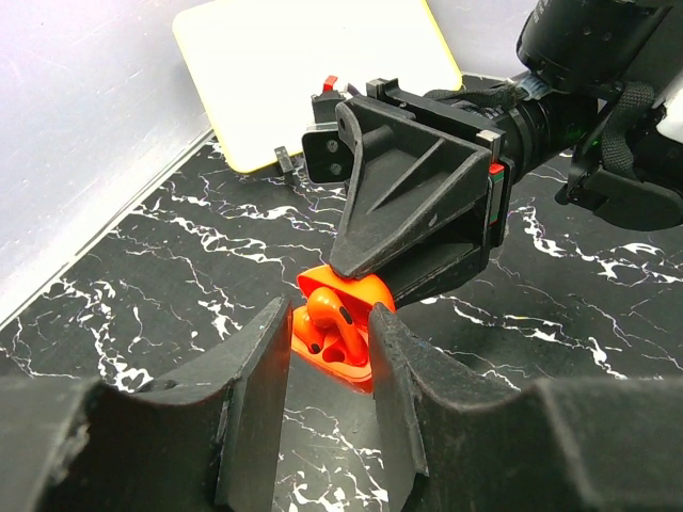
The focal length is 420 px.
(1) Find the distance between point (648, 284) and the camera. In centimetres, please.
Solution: about 34.2 cm
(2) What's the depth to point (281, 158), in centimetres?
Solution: about 46.2 cm
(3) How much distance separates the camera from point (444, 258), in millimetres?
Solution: about 197 mm
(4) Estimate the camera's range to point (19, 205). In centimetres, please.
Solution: about 44.0 cm
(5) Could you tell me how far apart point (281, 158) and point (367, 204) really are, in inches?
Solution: about 11.7 in
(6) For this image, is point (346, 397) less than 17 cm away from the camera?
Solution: no
